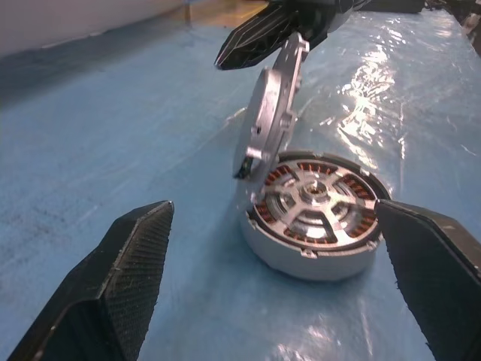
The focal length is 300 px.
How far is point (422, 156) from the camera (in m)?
0.266
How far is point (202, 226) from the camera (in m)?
0.208
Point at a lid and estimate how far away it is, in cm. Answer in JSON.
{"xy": [269, 120], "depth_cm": 13.3}
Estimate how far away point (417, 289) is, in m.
0.076
